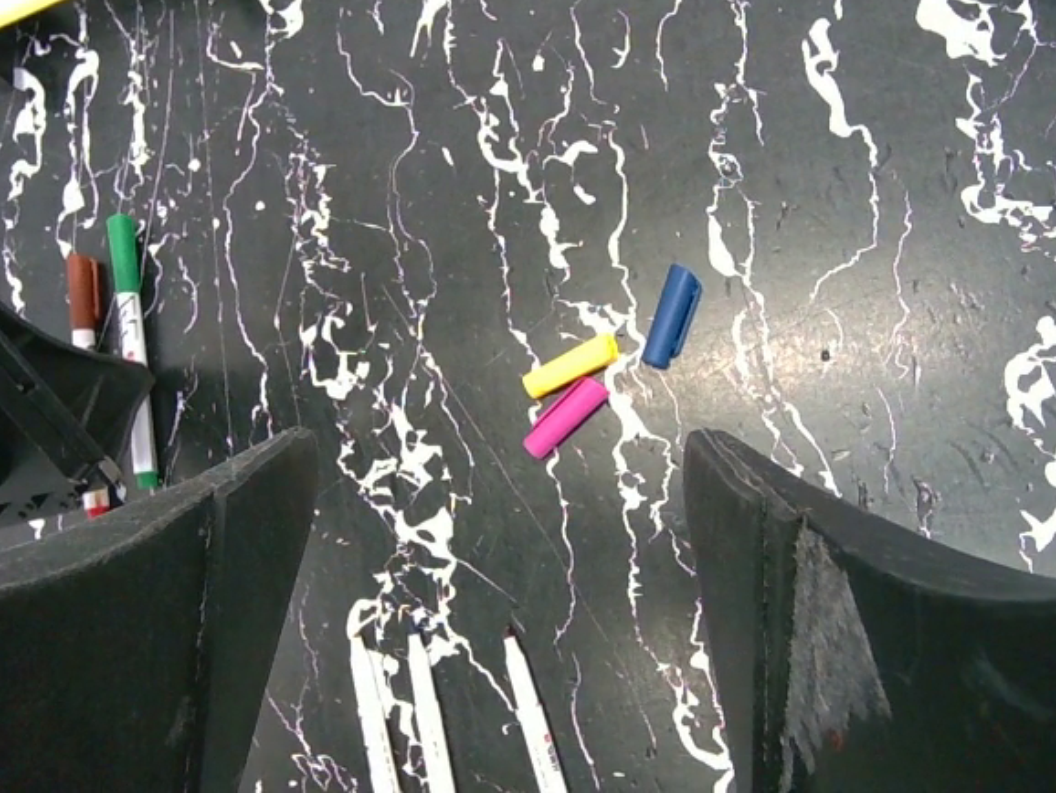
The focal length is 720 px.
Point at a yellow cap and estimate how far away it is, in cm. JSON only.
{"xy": [596, 353], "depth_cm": 29.9}
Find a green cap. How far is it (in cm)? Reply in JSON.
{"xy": [121, 227], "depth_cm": 36.9}
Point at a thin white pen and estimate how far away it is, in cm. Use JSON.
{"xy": [380, 757], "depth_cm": 30.5}
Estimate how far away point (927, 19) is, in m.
0.288
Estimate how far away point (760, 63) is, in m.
0.303
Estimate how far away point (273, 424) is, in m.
0.345
